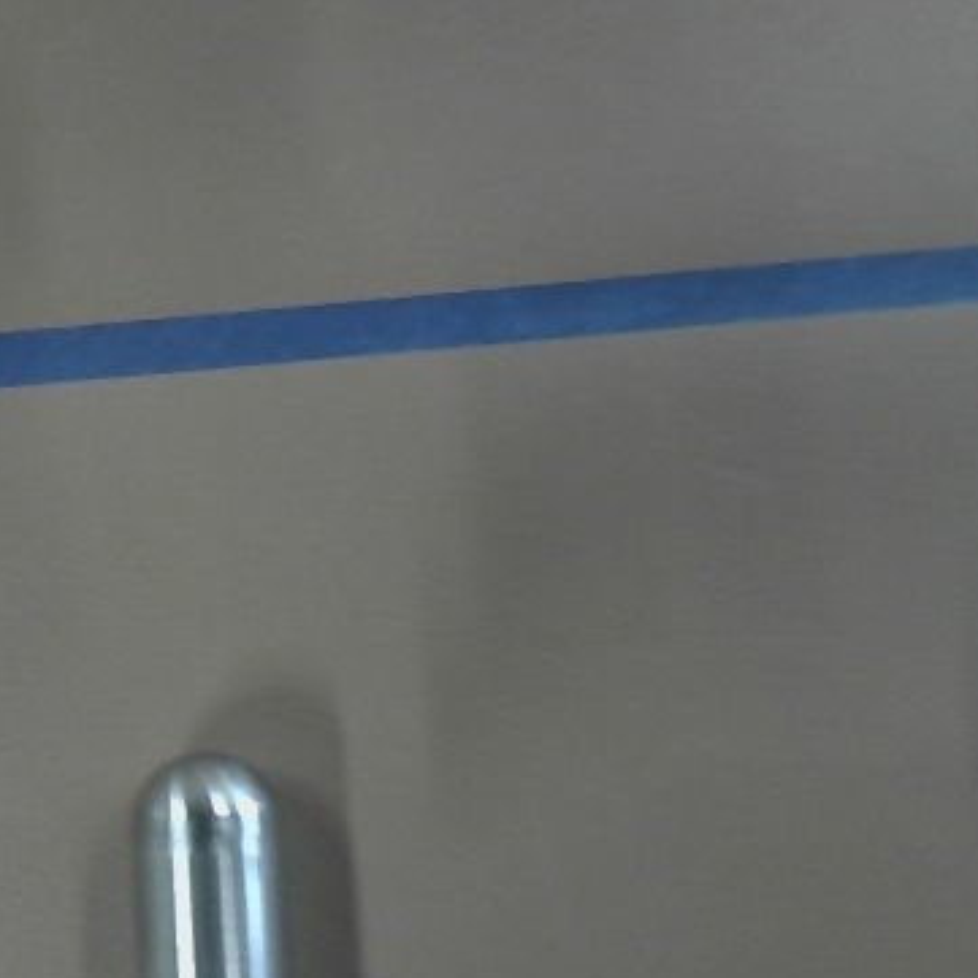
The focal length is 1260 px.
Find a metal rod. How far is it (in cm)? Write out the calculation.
Pixel: (207, 822)
Edge pixels: (148, 966), (281, 959)
Span in pixels = sqrt((281 - 148)^2 + (966 - 959)^2) = 133 px
Actual span: about 2.2 cm
Depth = focal length * actual span / span in pixels = 1260 * 2.2 / 133 = 20.8 cm
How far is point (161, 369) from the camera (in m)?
0.22
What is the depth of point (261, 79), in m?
0.22
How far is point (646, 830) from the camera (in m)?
0.21
